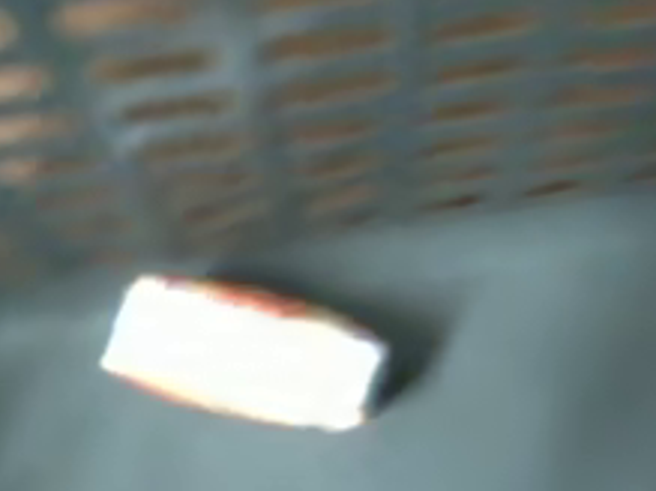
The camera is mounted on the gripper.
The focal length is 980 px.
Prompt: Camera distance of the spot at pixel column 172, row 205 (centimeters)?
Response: 28.4 centimeters

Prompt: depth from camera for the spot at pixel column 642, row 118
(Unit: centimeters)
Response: 27.0 centimeters

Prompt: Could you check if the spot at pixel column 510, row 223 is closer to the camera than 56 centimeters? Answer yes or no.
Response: yes

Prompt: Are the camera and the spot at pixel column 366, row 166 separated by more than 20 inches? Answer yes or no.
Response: no

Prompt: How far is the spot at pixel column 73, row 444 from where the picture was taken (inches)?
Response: 12.8 inches

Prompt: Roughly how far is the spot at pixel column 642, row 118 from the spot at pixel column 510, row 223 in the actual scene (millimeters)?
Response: 75 millimeters

